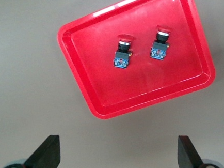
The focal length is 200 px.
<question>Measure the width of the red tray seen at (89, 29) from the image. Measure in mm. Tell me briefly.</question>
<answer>Width-wise, the red tray seen at (89, 29) comes in at 328 millimetres.</answer>
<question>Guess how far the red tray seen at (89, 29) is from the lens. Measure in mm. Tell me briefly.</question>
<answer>Along the camera's viewing axis, the red tray seen at (89, 29) is 498 millimetres out.</answer>
